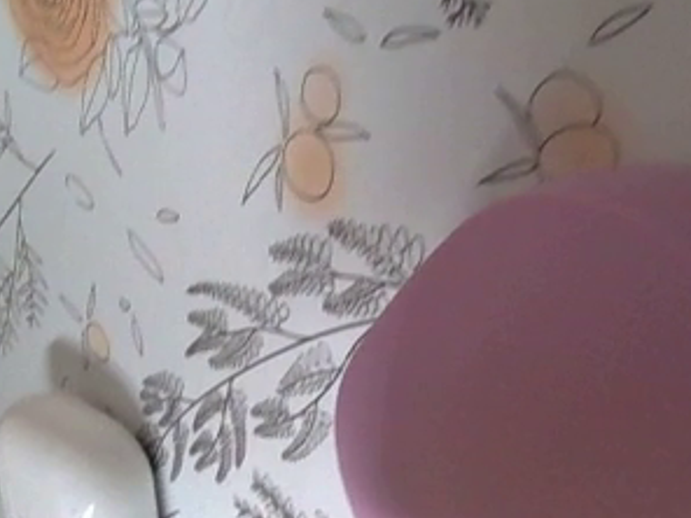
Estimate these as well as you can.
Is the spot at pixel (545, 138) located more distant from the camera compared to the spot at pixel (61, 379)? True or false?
false

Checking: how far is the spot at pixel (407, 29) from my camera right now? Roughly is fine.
12 centimeters, roughly.

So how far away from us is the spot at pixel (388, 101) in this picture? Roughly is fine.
That's 12 centimeters.

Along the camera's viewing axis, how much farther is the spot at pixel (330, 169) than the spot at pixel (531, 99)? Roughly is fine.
It's 3 centimeters farther away.

